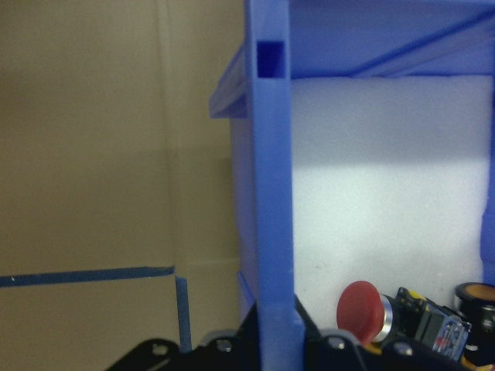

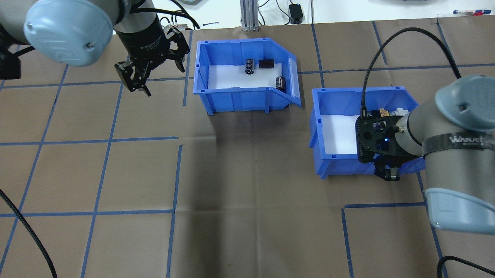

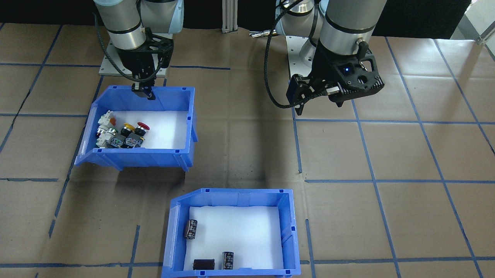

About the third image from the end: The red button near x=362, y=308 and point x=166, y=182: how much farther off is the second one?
It's 4.2 cm farther away.
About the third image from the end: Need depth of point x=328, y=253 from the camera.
28.1 cm, roughly.
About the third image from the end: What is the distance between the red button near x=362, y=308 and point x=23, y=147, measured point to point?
Somewhere around 30.0 cm.
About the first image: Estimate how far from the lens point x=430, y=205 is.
29.4 cm.
